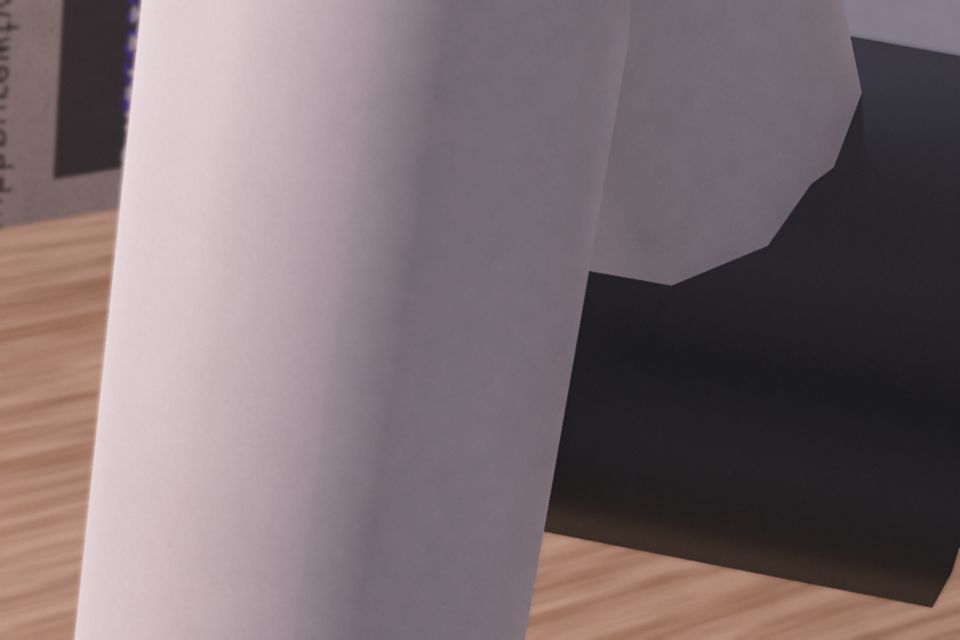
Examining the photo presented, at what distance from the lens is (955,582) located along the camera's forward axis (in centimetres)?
122.5

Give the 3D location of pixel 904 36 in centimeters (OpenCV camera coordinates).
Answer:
(61.2, -40.9, 387.9)

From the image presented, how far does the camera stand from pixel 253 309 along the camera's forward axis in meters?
0.375

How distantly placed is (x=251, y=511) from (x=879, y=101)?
4.75 inches

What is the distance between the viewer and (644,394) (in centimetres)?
41.8

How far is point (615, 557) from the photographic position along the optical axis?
120.8 cm

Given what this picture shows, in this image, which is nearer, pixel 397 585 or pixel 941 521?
pixel 397 585

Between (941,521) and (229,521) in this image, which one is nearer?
(229,521)

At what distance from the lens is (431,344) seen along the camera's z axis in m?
0.376

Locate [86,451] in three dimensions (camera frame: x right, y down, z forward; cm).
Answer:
(-18.0, 6.0, 122.9)

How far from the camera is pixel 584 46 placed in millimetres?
371

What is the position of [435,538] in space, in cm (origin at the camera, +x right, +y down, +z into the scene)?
(-0.6, 3.2, 39.0)

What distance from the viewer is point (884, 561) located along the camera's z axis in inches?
16.95

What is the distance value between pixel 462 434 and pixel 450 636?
3.4cm

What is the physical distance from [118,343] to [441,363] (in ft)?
0.173

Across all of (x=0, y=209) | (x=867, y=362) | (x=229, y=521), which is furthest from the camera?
(x=0, y=209)

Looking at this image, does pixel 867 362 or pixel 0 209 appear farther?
pixel 0 209

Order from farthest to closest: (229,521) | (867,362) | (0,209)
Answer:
(0,209), (867,362), (229,521)

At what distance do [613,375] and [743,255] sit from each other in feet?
0.090

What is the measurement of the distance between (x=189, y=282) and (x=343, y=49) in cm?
4.3

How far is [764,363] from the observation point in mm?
414

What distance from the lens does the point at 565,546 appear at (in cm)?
121.1

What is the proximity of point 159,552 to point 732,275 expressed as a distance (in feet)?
0.317
